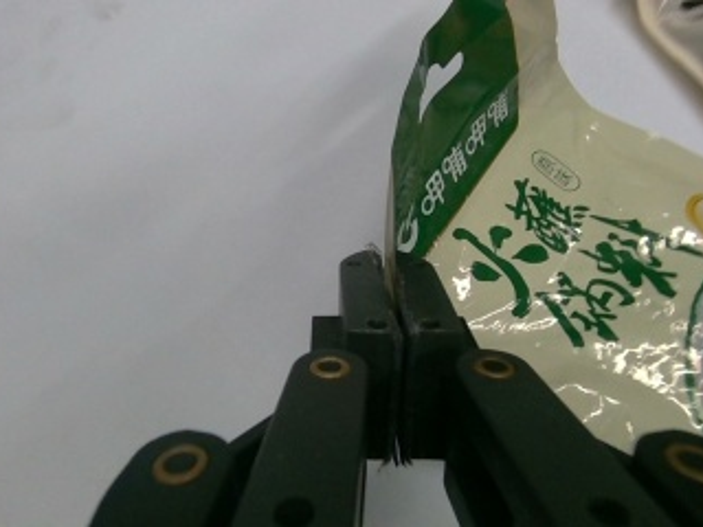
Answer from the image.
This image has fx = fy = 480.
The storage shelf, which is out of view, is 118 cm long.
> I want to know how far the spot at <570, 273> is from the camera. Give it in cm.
14.3 cm.
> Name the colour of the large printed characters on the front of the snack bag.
dark green
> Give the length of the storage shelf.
118 cm
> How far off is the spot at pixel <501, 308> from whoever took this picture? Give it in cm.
12.7 cm.
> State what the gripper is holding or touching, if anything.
The gripper is pinching the edge of a shiny plastic packet.
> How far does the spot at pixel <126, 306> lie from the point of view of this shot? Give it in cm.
13.7 cm.
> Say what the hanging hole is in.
the green corner of the packet
